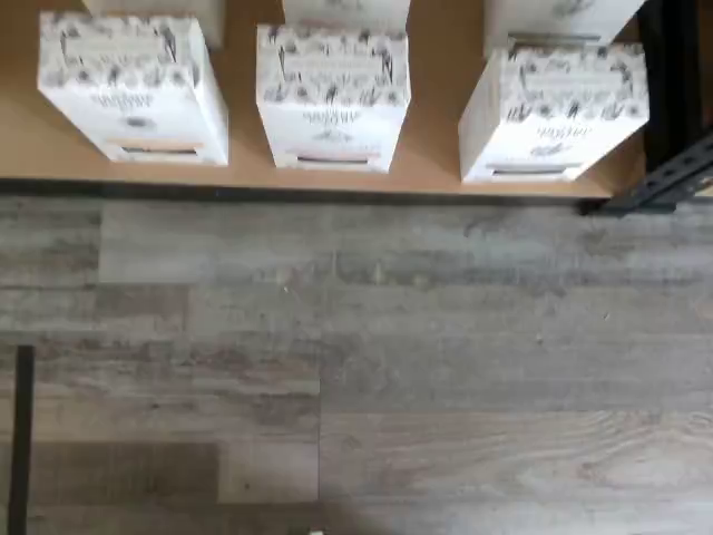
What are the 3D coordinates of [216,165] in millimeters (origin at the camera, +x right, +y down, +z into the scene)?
(-156, -119, 703)

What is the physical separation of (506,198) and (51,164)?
493 mm

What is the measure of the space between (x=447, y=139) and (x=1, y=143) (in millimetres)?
461

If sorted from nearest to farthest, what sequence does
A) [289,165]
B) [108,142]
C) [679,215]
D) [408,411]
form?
[108,142] < [289,165] < [408,411] < [679,215]

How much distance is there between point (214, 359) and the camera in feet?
2.432

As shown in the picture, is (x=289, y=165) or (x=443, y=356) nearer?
(x=289, y=165)

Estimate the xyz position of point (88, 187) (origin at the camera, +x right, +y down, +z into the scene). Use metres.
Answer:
(-0.313, -0.103, 0.761)

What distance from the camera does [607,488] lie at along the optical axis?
74.3 centimetres

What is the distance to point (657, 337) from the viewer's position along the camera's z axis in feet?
2.535

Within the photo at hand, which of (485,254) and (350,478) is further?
(485,254)

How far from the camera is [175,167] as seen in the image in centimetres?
69.8

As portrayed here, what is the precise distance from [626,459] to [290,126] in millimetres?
514

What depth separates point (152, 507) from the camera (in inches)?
28.16

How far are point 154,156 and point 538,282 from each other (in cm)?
44.1

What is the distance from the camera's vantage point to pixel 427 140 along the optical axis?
28.33 inches

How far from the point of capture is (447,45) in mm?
734

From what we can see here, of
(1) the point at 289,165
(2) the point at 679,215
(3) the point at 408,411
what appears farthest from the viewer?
(2) the point at 679,215

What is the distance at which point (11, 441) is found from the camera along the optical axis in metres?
0.719

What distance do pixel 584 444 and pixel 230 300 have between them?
1.395 feet

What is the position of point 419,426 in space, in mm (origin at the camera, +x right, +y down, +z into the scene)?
(59, 161, 741)

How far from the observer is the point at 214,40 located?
0.703 meters

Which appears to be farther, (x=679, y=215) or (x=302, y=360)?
(x=679, y=215)

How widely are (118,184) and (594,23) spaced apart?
528 mm
